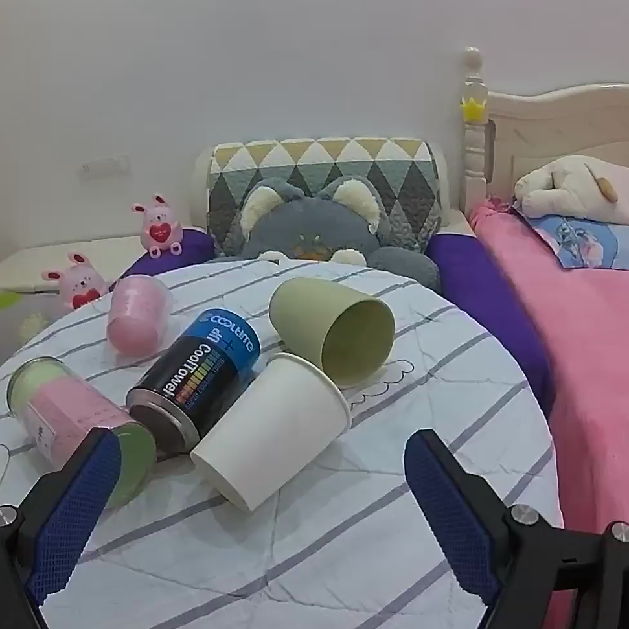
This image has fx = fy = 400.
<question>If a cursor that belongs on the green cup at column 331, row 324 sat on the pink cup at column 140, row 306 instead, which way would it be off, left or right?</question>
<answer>Left</answer>
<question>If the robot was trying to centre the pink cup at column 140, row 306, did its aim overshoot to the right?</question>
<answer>Yes</answer>
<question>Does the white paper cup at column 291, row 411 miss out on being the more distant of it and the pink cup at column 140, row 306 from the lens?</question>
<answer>Yes</answer>
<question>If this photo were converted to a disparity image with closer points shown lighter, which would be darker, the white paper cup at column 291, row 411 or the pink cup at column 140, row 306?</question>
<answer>The pink cup</answer>
